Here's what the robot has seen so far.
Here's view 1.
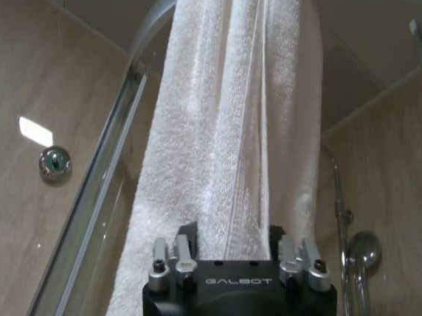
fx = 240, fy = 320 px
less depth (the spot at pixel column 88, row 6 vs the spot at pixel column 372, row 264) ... the spot at pixel column 372, row 264
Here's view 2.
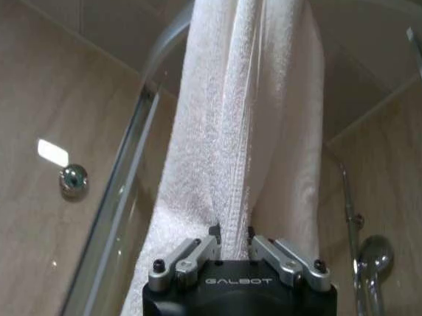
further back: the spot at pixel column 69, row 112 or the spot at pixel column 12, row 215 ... the spot at pixel column 69, row 112
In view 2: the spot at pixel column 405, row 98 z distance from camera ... 836 millimeters
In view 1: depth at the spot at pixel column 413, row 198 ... 692 millimeters
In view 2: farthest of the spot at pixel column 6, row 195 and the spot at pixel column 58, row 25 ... the spot at pixel column 58, row 25
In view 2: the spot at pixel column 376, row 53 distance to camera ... 782 millimeters
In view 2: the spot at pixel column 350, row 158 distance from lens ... 971 millimeters
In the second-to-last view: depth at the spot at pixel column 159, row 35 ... 532 millimeters
